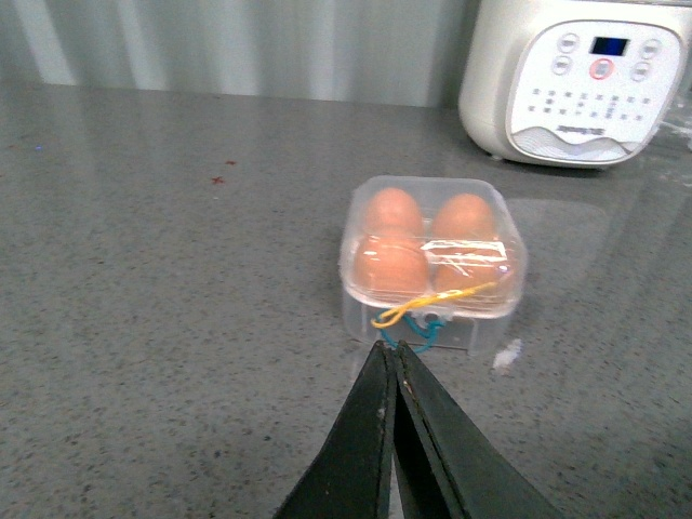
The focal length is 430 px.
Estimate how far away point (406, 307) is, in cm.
21.7
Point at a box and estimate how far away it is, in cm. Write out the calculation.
Pixel: (414, 260)
Opposite edges: (341, 252), (524, 271)
Apparent size = sqrt((524 - 341)^2 + (271 - 252)^2) = 184 px
Actual size: about 9.6 cm
Distance from the camera = focal length * actual size / apparent size = 430 * 9.6 / 184 = 22.4 cm
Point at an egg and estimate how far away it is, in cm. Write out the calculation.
Pixel: (465, 218)
Opposite edges: (435, 215), (494, 218)
Apparent size = sqrt((494 - 435)^2 + (218 - 215)^2) = 59 px
Actual size: about 3.5 cm
Distance from the camera = focal length * actual size / apparent size = 430 * 3.5 / 59 = 25.5 cm
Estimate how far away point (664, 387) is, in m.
0.229
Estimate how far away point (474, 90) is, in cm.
48.2
